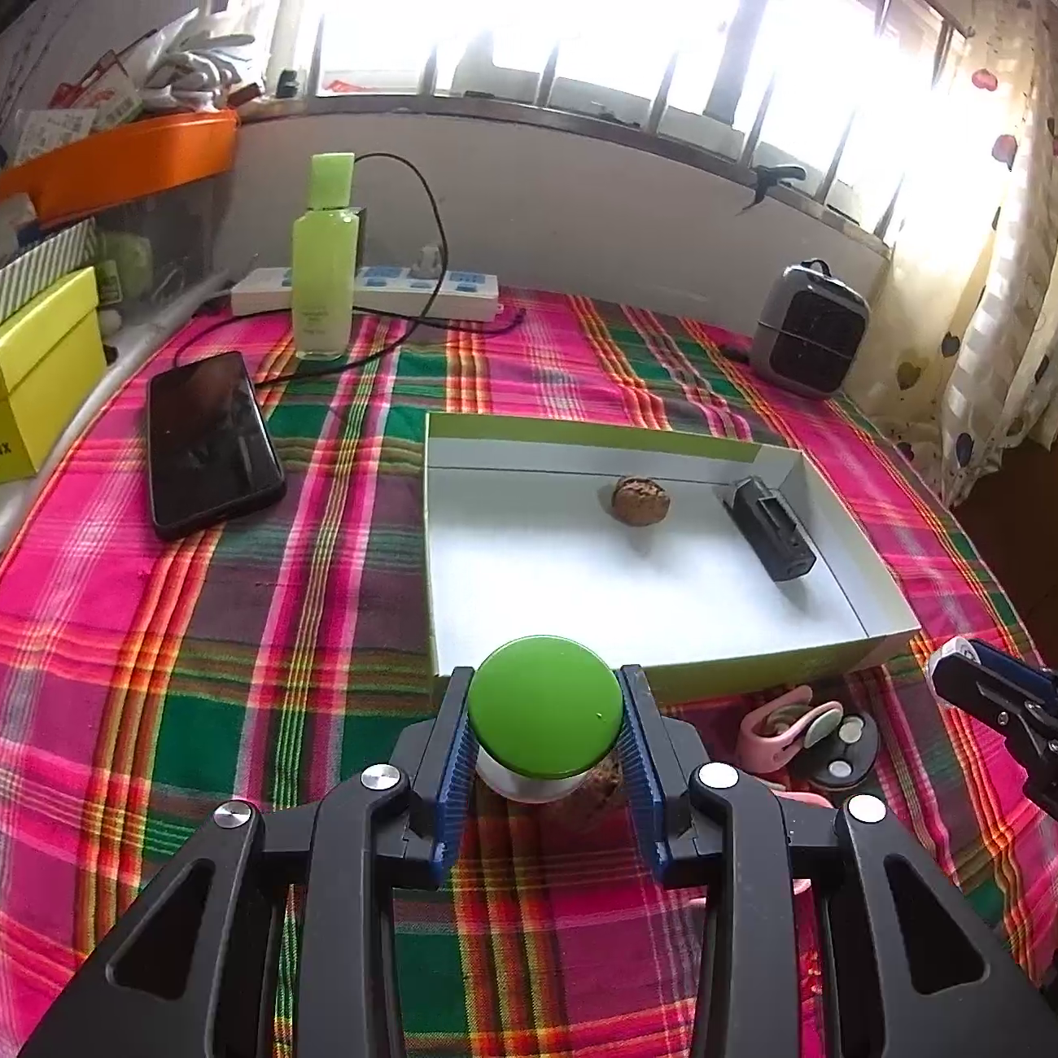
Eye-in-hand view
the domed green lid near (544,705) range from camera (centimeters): 10
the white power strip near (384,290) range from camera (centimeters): 38
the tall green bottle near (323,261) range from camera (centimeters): 27
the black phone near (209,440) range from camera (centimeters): 23
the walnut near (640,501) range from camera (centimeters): 24
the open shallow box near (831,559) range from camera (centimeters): 27
